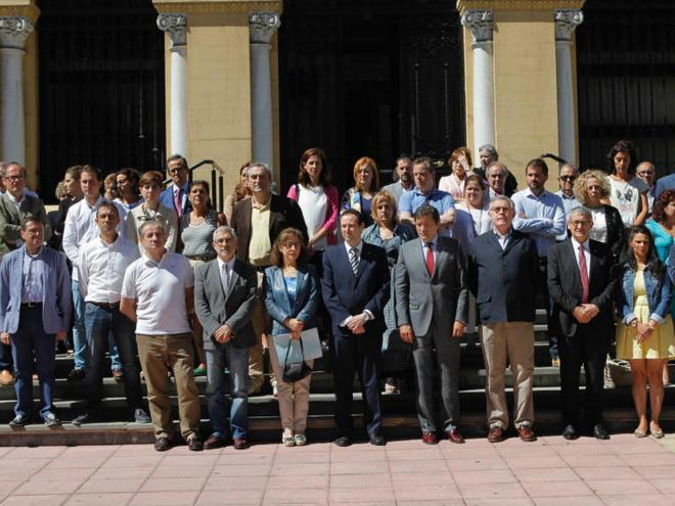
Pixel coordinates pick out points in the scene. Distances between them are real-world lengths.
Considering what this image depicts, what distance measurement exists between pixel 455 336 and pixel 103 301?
126 inches

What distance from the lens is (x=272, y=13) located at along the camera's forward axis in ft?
47.6

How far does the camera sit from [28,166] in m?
15.0

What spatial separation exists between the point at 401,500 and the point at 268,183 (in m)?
3.65

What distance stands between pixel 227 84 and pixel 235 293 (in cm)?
634

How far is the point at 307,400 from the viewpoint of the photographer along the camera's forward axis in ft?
29.2

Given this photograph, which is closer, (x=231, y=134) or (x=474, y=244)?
(x=474, y=244)

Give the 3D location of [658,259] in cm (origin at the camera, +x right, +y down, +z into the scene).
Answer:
(281, 5, 883)

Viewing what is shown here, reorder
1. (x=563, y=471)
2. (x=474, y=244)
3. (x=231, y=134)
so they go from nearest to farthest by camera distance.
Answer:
(x=563, y=471), (x=474, y=244), (x=231, y=134)

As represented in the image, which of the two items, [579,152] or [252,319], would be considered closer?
[252,319]

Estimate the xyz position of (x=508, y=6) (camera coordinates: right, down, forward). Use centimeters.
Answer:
(244, -351, 1443)

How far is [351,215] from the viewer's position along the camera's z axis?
8.94 metres

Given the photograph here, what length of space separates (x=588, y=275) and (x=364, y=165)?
2.42m

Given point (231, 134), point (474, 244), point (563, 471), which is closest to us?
point (563, 471)

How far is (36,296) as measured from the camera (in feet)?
30.4

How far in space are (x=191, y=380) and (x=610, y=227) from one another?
404 cm

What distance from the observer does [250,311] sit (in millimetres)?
8785

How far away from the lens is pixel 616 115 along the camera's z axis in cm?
1567

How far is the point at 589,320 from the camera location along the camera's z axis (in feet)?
28.6

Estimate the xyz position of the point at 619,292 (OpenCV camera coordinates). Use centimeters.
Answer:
(247, 35, 883)

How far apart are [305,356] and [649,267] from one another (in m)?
3.09

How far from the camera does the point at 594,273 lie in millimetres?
8772

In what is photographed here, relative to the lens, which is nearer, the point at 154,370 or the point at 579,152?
the point at 154,370
